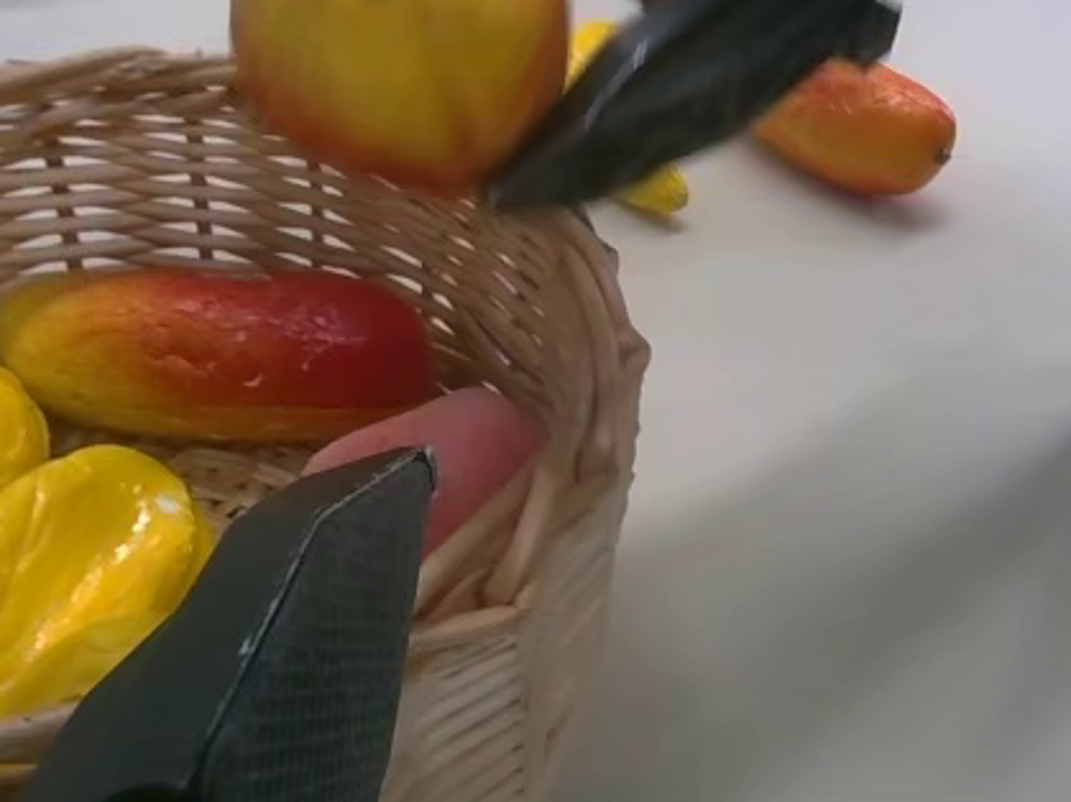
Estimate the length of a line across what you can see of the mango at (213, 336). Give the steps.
Real span: about 4.8 cm
Edge pixels: (212, 440), (214, 274)
Apparent span = sqrt((214 - 212)^2 + (440 - 274)^2) = 166 px
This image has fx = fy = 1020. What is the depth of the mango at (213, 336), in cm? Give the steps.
Depth = focal length * real span / apparent span = 1020 * 4.8 / 166 = 29.5 cm
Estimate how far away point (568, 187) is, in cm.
15.1
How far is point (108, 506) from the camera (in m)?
0.232
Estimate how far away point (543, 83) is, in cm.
14.9
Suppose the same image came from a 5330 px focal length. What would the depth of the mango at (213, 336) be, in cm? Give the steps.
Depth = focal length * real span / apparent span = 5330 * 4.8 / 166 = 154.1 cm
